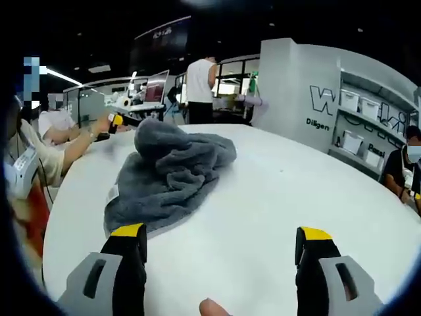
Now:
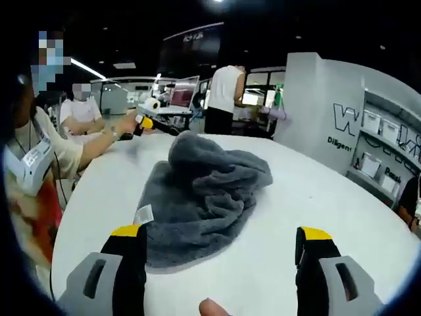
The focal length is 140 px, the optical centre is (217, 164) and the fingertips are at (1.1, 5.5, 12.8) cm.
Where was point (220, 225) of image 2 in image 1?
[179, 197]
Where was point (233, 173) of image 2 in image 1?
[190, 149]
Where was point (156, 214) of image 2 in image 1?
[125, 194]
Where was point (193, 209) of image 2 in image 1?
[159, 188]
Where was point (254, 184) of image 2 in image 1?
[214, 158]
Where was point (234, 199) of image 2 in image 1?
[194, 174]
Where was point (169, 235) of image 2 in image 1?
[132, 209]
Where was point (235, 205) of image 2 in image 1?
[195, 179]
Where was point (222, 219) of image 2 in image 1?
[180, 191]
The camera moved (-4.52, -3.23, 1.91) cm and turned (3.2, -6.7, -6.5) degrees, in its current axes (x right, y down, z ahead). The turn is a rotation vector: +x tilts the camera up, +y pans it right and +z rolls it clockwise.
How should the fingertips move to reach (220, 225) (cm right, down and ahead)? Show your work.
Same point in image 1: (179, 197)
Lens distortion: too large to triangulate
Depth: about 18.8 cm
Right of the camera: about 0.4 cm
Down from the camera: about 8.8 cm
Offset = (right, down, depth) - fingertips = (0.4, 8.8, 18.8) - (1.1, 5.5, 12.8) = (-0.7, 3.3, 6.0) cm
If I closed now, would that point be between the fingertips? no
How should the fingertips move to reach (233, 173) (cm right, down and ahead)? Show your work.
Same point in image 1: (190, 149)
Lens distortion: small
With the camera's turn undone = (190, 149) rotated by (-3.2, 6.7, 6.5) degrees = (208, 155)
Shift in x = 208 - 233 = -25 px
Pixels from centre = 208 - 217 = -9 px
Depth = (focal length * move right - pixels from centre * move ahead) / shift = (140 * (-4.52) - (-9) * 1.91) / (-25) = (-632.8 - (-17.19)) / (-25) = -615.61 / (-25) = 24.6 cm
Right of the camera = (x - centre x) * depth / focal length = (233 - 217) * 24.6 / 140 = 2.8 cm
Down from the camera = (y - centre y) * depth / focal length = (173 - 164) * 24.6 / 140 = 1.6 cm
Offset = (right, down, depth) - fingertips = (2.8, 1.6, 24.6) - (1.1, 5.5, 12.8) = (1.7, -3.9, 11.8) cm
If I closed now, would that point be between the fingertips? no
